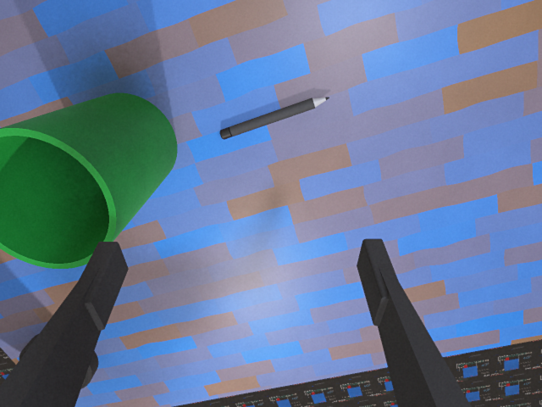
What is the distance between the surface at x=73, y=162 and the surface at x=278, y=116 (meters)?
0.182
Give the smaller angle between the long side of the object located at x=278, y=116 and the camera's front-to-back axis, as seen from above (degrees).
67
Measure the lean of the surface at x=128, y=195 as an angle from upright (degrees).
0
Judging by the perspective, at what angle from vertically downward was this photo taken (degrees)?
26
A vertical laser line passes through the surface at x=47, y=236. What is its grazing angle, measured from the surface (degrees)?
0
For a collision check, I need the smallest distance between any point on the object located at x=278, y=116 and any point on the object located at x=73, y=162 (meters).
0.042
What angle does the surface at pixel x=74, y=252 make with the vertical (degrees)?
0
